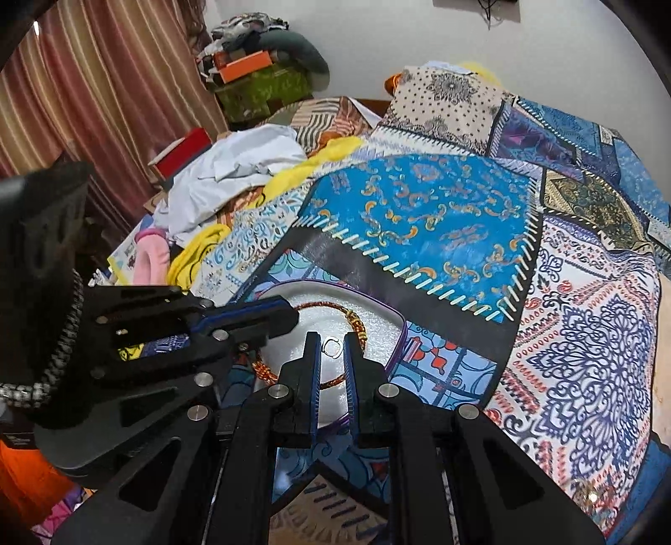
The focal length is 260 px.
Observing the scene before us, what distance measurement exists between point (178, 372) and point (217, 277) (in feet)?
0.71

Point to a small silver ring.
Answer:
(331, 348)

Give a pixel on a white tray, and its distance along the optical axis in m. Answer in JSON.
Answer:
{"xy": [375, 305], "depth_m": 0.157}

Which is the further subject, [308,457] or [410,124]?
[410,124]

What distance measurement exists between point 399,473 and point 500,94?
25.55 inches

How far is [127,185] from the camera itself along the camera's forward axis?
3.821 feet

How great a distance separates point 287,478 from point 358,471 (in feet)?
0.14

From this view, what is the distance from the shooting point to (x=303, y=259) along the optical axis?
214mm

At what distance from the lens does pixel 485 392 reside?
0.420ft

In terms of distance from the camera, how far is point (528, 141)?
0.35m

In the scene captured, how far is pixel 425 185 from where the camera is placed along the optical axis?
0.24 meters

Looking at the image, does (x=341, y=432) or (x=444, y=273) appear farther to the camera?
(x=444, y=273)

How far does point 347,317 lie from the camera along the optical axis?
16.2 centimetres

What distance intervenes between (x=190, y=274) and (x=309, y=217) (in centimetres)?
36.8

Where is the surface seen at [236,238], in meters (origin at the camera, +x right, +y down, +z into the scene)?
(-0.105, -0.045, 0.285)

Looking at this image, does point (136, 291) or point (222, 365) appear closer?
point (222, 365)

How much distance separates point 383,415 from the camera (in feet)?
0.24

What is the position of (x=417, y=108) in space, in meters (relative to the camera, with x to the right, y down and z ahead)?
(0.181, -0.336, 0.414)

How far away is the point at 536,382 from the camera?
0.10 metres
